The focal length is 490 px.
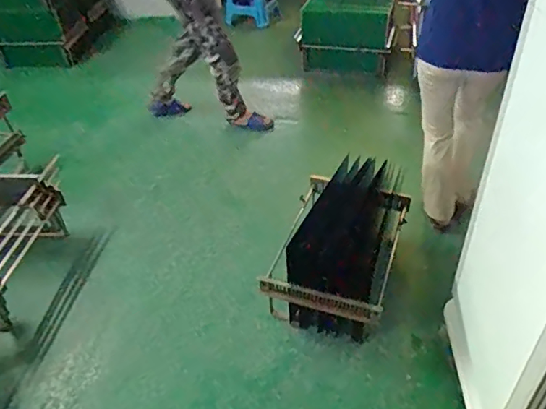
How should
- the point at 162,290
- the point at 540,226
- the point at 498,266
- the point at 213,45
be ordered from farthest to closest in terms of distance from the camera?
1. the point at 213,45
2. the point at 162,290
3. the point at 498,266
4. the point at 540,226

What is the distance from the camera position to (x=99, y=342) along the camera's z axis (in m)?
1.88

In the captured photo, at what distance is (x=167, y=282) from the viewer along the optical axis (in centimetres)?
206.0

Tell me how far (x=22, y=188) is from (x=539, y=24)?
7.060ft

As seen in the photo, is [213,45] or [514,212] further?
[213,45]

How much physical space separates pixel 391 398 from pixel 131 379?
89.5 cm

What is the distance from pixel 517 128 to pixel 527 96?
93mm

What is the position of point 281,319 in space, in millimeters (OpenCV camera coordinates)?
(33, 430, 1834)

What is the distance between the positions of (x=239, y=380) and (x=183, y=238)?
748 mm

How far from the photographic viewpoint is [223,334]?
1860mm

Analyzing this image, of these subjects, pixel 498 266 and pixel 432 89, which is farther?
pixel 432 89

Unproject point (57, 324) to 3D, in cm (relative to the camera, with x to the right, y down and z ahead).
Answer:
(-81.8, 45.8, 192.1)

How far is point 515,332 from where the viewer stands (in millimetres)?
1437

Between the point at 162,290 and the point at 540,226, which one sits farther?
the point at 162,290

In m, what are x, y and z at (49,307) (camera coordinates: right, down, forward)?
(-0.869, 0.402, 1.971)

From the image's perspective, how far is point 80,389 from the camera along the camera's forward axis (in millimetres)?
1713

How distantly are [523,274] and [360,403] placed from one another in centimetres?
65.1

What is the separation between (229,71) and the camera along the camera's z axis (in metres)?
2.64

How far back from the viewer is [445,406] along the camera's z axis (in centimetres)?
154.1

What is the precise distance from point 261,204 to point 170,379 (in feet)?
3.23

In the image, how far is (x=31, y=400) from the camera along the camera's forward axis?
5.506ft

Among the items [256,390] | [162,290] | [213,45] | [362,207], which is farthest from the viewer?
[213,45]

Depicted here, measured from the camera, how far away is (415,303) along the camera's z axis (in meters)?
2.02
